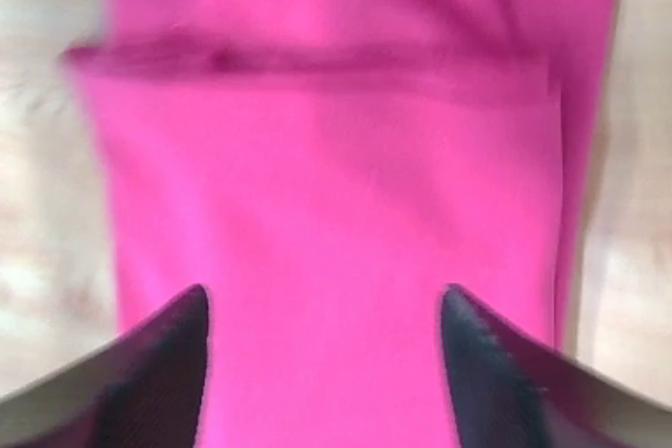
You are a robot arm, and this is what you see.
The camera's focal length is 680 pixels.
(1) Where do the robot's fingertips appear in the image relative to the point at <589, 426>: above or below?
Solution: In the image, the robot's fingertips are above the point at <589, 426>.
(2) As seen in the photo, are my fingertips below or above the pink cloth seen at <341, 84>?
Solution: In the photo, the fingertips are below the pink cloth seen at <341, 84>.
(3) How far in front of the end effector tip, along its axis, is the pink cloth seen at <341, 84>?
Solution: Roughly 3.2 inches ahead of the tips.
